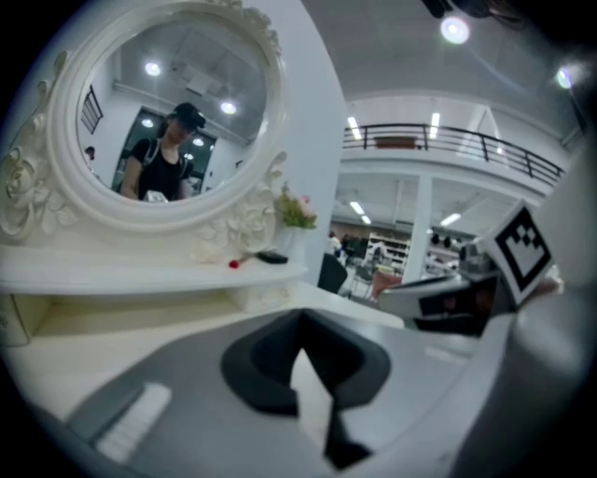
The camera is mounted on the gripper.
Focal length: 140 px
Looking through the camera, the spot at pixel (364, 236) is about 4375mm away.
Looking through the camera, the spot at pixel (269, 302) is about 288mm away.
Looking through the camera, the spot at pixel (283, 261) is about 378mm away.
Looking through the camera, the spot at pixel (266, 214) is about 385mm away.
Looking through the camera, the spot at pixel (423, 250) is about 1815mm away.
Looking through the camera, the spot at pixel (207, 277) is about 189mm away.
